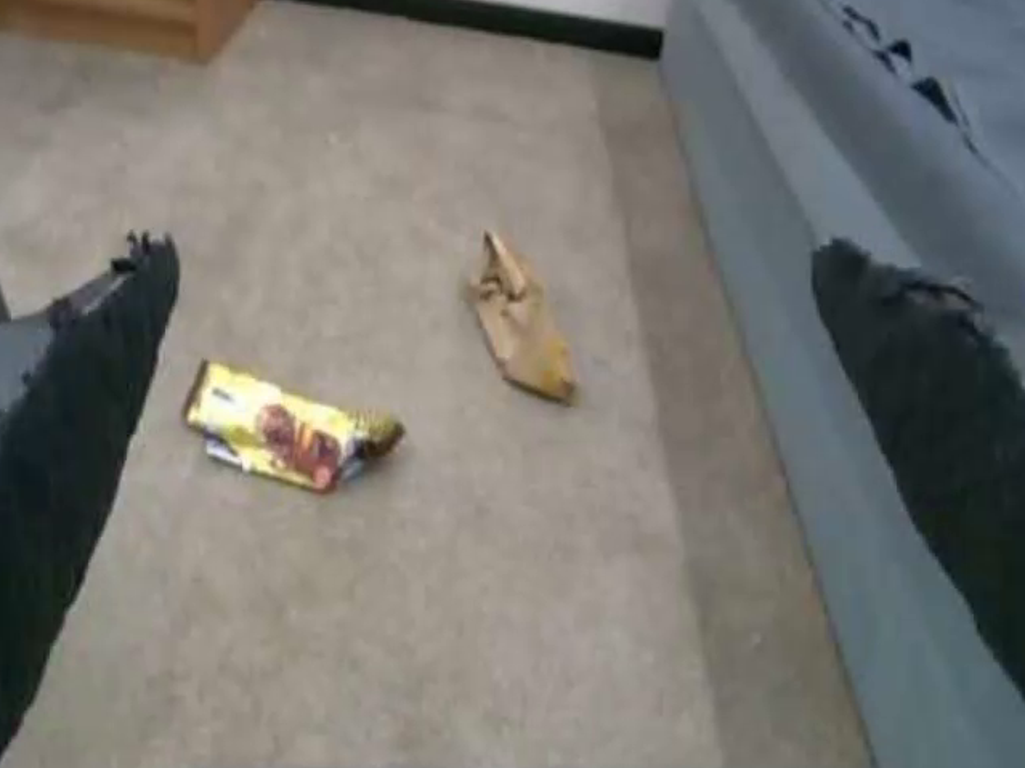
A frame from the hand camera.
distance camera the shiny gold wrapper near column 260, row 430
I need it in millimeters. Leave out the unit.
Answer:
717
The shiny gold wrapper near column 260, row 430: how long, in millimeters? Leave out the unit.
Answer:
179
